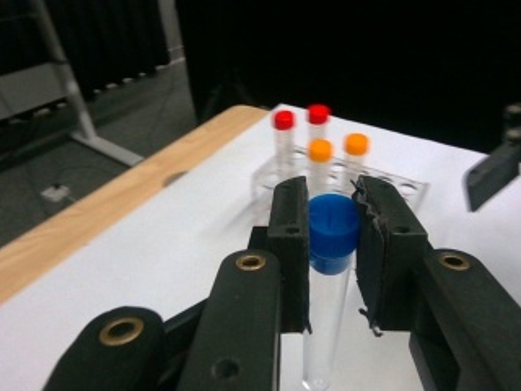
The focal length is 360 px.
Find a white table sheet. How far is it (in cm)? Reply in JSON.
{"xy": [145, 266], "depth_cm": 34.8}
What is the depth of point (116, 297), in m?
0.32
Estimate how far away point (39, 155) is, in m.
1.64
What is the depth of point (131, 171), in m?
0.51
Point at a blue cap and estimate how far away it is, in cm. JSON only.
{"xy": [334, 222], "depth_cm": 9.5}
